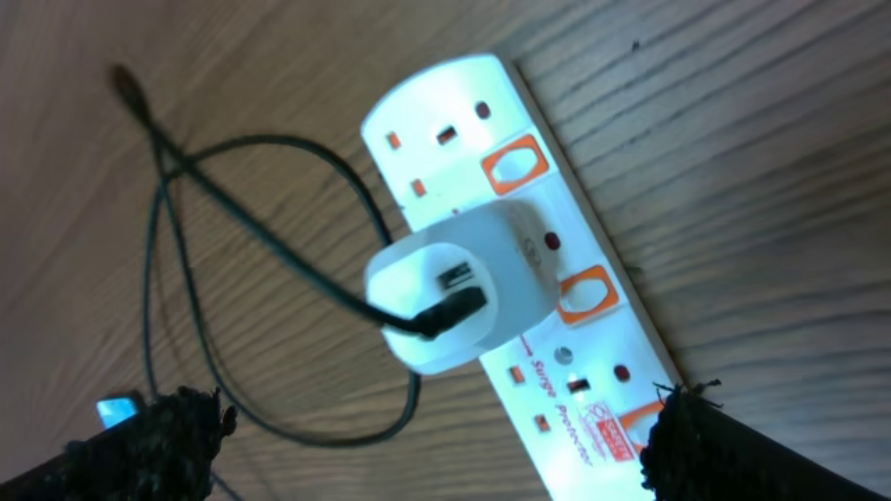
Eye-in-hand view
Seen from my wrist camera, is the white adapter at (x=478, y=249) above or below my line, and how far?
1.1cm up
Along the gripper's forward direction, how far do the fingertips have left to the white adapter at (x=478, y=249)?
About 5.8cm
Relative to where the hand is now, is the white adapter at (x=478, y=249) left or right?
Right
